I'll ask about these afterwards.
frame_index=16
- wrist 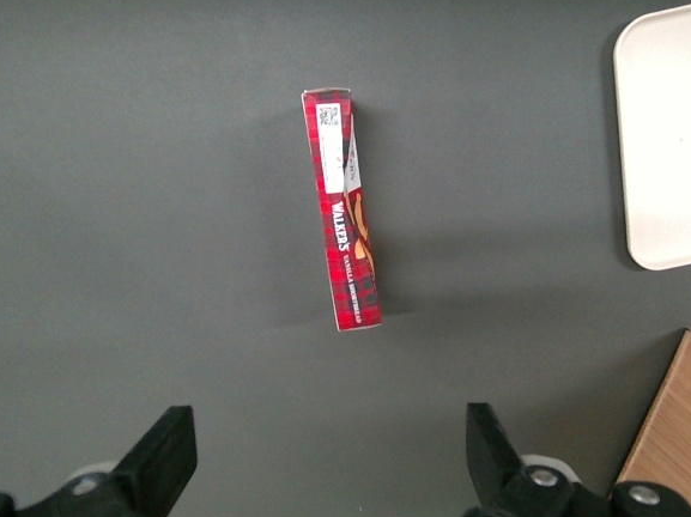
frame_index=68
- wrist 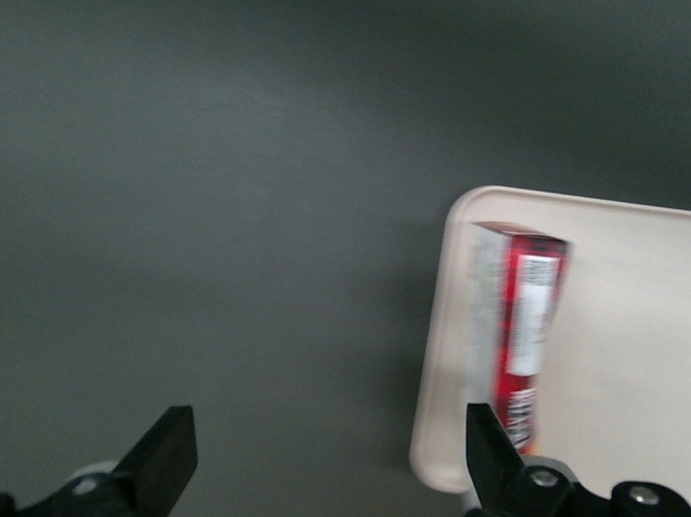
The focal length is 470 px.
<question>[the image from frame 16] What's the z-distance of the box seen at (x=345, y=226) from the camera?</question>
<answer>Approximately 42.4 cm.</answer>
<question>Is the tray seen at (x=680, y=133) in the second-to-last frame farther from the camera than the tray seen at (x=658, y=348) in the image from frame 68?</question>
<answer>Yep.</answer>
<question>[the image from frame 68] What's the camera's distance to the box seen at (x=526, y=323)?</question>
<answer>Approximately 28.6 cm.</answer>
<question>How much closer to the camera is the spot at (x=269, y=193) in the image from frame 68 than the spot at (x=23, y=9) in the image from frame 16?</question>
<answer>7.4 cm.</answer>
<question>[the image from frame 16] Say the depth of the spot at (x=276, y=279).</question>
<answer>Approximately 52.1 cm.</answer>
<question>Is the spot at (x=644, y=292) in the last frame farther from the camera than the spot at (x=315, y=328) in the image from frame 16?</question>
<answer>Nope.</answer>
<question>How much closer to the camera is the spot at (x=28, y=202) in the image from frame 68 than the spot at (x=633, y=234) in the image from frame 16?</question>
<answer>9.9 cm.</answer>
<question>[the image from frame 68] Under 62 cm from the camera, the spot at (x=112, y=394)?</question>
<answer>Yep.</answer>
